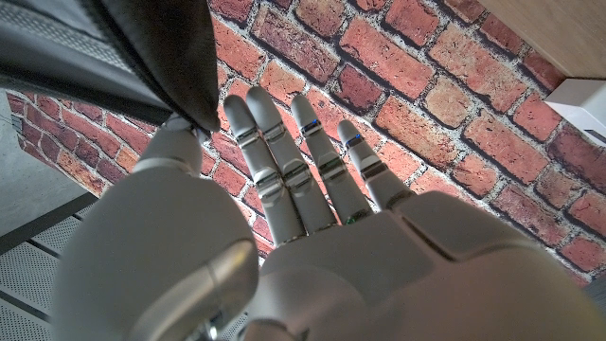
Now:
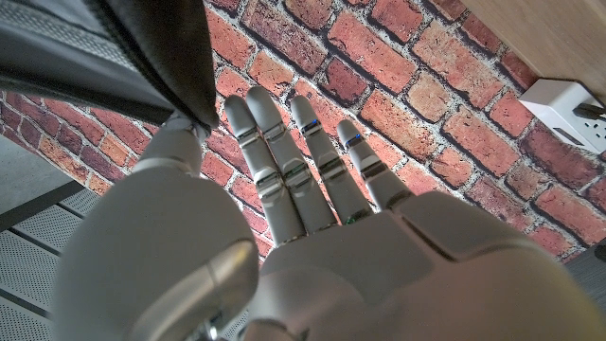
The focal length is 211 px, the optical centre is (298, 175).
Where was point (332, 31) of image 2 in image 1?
[345, 38]
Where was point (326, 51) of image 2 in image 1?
[338, 59]
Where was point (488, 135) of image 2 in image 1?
[512, 140]
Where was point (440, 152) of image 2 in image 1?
[462, 159]
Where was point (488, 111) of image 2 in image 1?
[511, 114]
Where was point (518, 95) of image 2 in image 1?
[543, 97]
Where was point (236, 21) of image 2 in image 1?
[245, 32]
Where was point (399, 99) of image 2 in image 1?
[416, 105]
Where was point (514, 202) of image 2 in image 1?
[546, 211]
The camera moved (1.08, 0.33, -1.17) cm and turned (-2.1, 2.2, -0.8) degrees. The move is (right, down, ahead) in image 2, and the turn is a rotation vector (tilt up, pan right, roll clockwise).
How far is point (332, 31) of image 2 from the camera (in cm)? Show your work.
Same point in image 1: (345, 38)
Lens distortion: small, but non-square pixels can throw off triangulation
Estimated depth ≈ 40.3 cm
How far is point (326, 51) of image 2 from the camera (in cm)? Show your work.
Same point in image 1: (338, 59)
Lens distortion: small, but non-square pixels can throw off triangulation
Estimated depth ≈ 41.6 cm
